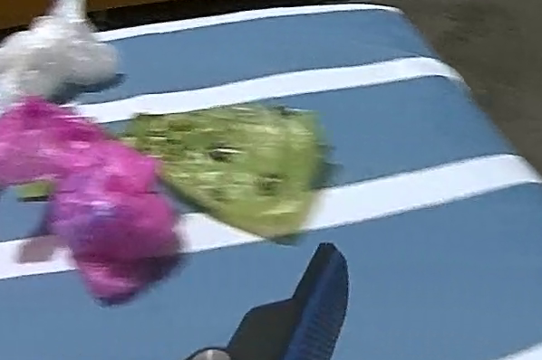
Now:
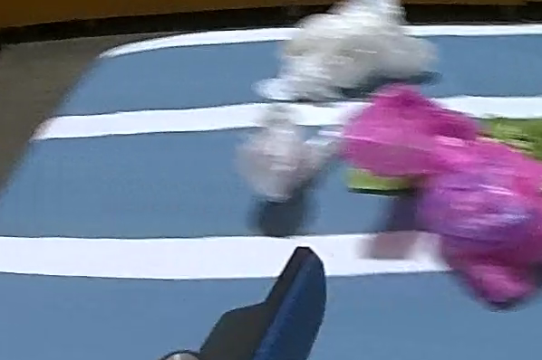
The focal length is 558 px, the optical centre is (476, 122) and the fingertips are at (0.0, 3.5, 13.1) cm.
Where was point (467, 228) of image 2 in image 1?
[64, 229]
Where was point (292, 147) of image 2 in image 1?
out of view
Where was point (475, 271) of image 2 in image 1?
[86, 269]
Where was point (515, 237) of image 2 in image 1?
[98, 235]
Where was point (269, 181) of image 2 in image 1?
out of view
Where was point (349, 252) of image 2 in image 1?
[6, 258]
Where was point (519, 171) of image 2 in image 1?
[123, 169]
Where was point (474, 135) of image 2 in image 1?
[97, 137]
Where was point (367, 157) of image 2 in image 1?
out of view
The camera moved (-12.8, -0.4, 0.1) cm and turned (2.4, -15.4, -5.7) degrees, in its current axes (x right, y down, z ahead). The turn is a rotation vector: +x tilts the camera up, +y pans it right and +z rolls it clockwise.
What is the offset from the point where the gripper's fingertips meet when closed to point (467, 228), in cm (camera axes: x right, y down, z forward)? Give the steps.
Same point in image 1: (64, 229)
Lens distortion: too large to triangulate
Depth by eye: about 24.1 cm
Right of the camera = (x - centre x) * depth / focal length = (467 - 476) * 24.1 / 558 = -0.4 cm
Down from the camera = (y - centre y) * depth / focal length = (228 - 122) * 24.1 / 558 = 4.6 cm
From the fingertips = (right, down, depth) - fingertips = (-0.4, 4.6, 24.1) - (0.0, 3.5, 13.1) = (-0.4, 1.1, 11.0) cm
Between the fingers? no
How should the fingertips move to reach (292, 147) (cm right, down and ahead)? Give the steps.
Same point in image 1: out of view, so can't triangulate
Depth by eye: about 26.3 cm
Right of the camera: about -9.0 cm
Down from the camera: about 1.3 cm
From the fingertips = (right, down, depth) - fingertips = (-9.0, 1.3, 26.3) - (0.0, 3.5, 13.1) = (-9.0, -2.2, 13.2) cm
Between the fingers? no
